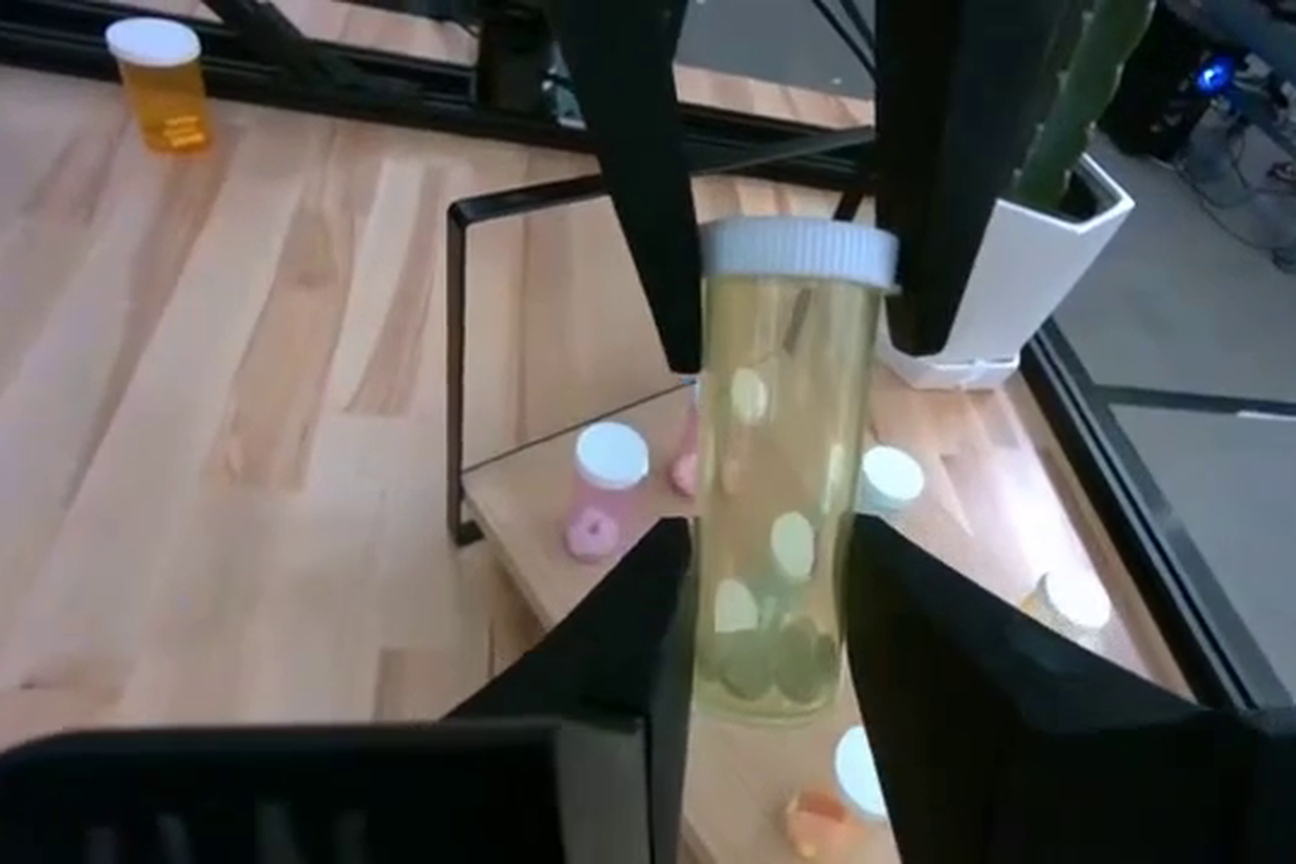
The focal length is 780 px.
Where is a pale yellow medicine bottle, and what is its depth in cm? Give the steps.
Position in the image: (774, 457)
Opposite edges: (784, 718), (800, 217)
Size in the image = √((800 - 784)² + (718 - 217)²) = 501 px
Actual size ≈ 6.1 cm
Depth = focal length · actual size / size in the image = 780 · 6.1 / 501 = 9.5 cm
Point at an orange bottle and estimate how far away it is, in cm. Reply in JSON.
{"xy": [162, 78], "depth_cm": 45.2}
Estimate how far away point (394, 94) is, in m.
0.559
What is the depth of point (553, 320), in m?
0.474
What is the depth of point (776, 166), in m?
0.637
